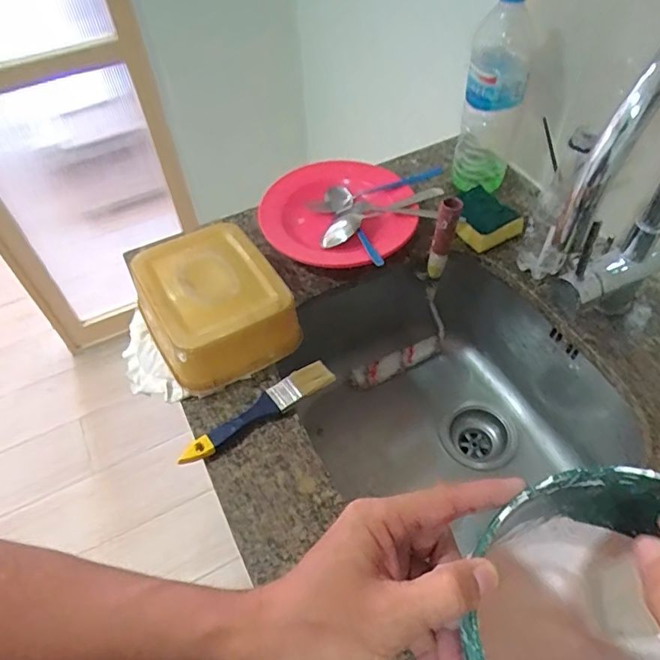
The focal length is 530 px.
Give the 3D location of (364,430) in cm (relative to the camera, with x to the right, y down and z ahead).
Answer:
(5.3, 15.5, 82.2)

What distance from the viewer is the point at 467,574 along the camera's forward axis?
0.263m

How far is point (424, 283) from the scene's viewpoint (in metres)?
0.765

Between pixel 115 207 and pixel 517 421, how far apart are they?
207.7 cm

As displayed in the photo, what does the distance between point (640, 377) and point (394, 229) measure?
35.3 centimetres

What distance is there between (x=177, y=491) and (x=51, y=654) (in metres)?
1.340

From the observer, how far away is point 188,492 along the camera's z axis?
5.054ft

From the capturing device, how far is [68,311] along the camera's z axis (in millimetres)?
1681

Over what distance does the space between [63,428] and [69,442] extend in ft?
0.159

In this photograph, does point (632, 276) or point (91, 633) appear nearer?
point (91, 633)

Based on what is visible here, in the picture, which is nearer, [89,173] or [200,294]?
[200,294]

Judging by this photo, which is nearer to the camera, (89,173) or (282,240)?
(282,240)

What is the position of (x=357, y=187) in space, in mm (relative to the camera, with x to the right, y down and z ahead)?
(41, -212, 790)

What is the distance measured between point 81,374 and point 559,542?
1663 millimetres

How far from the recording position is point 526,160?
2.715 feet

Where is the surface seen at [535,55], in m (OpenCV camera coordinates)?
(0.272, -0.362, 0.699)

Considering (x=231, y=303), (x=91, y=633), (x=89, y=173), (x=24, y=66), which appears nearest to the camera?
(x=91, y=633)

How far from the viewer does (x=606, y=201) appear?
0.673 m

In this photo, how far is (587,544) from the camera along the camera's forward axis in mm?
398

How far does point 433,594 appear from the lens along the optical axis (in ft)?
0.833

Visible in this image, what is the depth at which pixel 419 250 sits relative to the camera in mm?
745

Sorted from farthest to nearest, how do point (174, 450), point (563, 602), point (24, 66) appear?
point (174, 450), point (24, 66), point (563, 602)

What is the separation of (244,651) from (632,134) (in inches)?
14.57
